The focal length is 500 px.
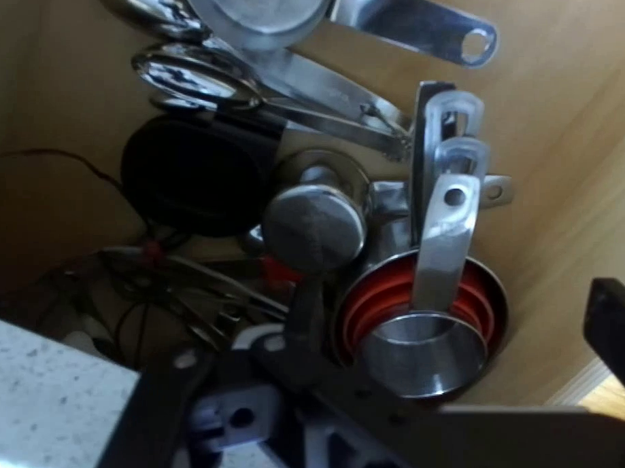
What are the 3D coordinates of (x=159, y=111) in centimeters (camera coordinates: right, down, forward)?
(-6.6, -5.4, 22.6)

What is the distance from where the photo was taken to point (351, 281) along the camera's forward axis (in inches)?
8.53

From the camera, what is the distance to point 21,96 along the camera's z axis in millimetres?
225

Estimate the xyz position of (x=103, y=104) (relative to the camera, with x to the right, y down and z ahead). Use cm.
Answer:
(-9.0, -5.6, 22.7)

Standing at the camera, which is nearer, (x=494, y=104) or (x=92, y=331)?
(x=494, y=104)

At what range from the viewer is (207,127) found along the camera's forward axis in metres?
0.218

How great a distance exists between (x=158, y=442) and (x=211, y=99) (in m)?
0.156

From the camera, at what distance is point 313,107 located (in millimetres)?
211

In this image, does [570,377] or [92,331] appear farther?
[92,331]

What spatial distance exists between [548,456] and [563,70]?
0.179 m

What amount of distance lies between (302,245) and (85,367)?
0.103m

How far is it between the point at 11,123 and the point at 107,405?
0.155 metres

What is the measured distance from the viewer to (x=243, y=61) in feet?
0.659

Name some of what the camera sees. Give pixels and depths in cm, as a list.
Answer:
- small silver measuring cup (426,361): 22.7 cm

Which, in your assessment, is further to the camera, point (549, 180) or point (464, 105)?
point (549, 180)

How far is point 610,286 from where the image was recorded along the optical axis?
0.140 m

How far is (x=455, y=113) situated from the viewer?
6.86 inches

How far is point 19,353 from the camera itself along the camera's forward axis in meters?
0.135
